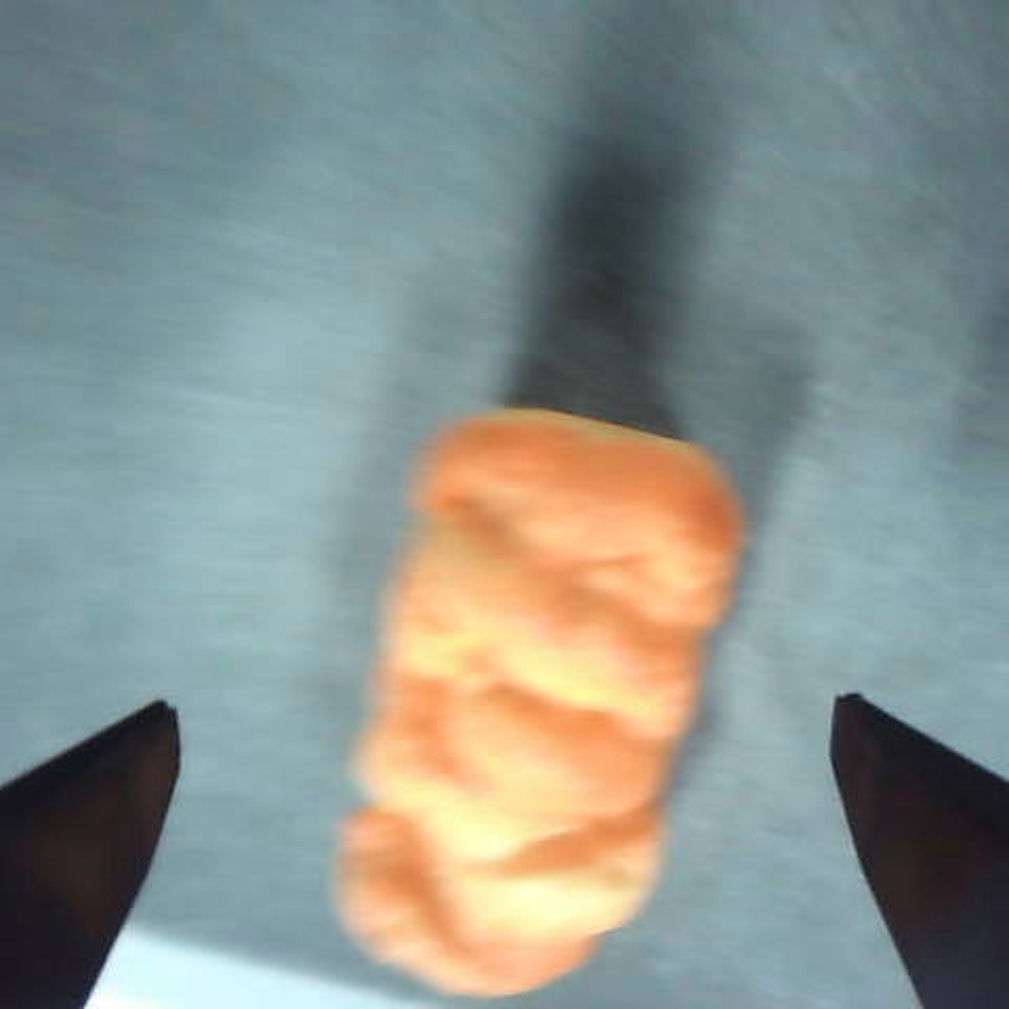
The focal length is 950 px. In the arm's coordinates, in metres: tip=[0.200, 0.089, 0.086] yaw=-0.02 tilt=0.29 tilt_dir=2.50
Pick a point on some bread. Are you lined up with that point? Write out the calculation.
Bread: pixel (541, 694)
Spot straight below the gripper: (546, 662)
Error right in the picture ≈ -0.001 m
Error up in the picture ≈ -0.006 m
Picture right, in the arm's axes = (cos(yaw), sin(yaw)) = (cos(-0.02), sin(-0.02)) = (1.000, -0.020)
Picture up, in the arm's axes = (-sin(yaw), cos(yaw)) = (0.020, 1.000)
Move = error right × picture right + error up × picture up = -0.001 × (1.000, -0.020) + (-0.006) × (0.020, 1.000) = (-0.001, -0.006) m
New position = tip + move = (0.200, 0.089) + (-0.001, -0.006) = (0.199, 0.083) m
Length of the move = √((-0.001)² + (-0.006)²) = 0.006 m
Lined up (within 0.02 m)? 0.006 < 0.02, so yes
